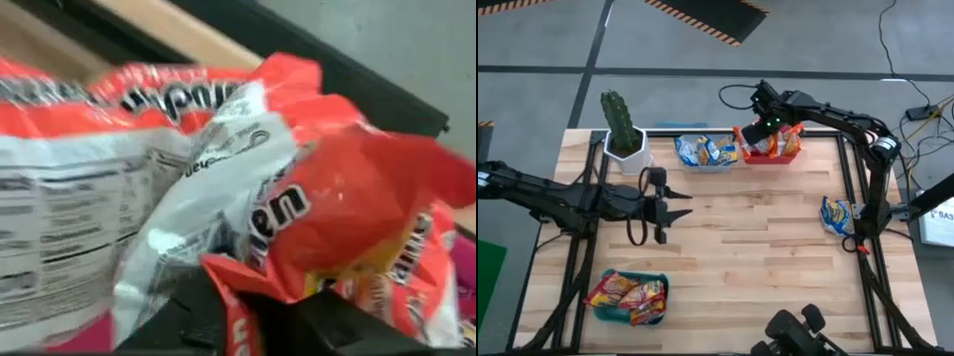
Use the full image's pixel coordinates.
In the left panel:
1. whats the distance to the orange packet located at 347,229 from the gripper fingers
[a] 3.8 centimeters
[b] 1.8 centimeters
a
